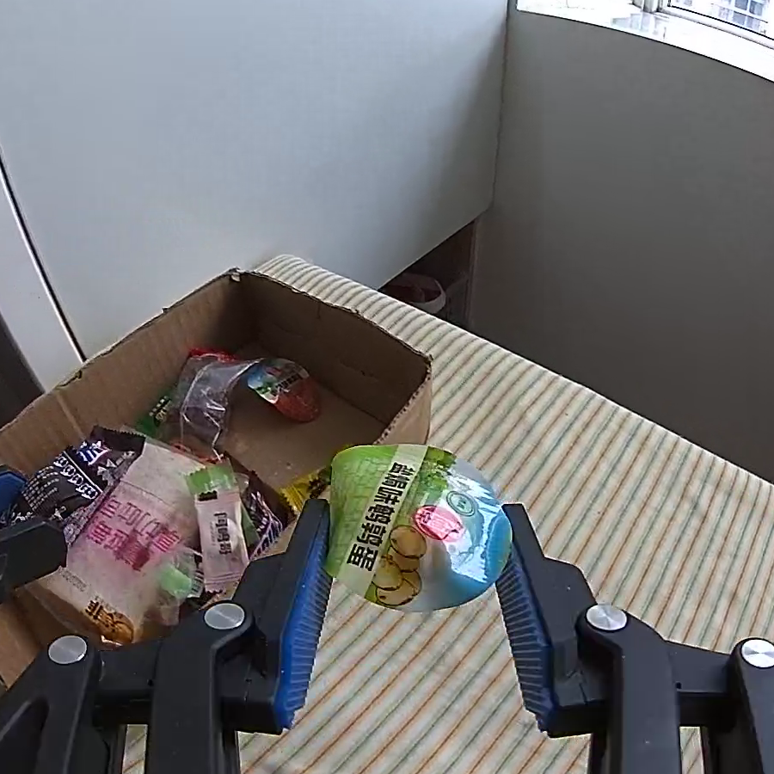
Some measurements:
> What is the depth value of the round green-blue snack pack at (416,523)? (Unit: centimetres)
It's 10.6 cm away.
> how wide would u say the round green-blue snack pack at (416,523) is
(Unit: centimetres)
Best guess: 3.9 cm.
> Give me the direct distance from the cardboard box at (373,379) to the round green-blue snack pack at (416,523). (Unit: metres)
Close to 0.212 m.
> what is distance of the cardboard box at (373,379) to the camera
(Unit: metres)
About 0.315 m.
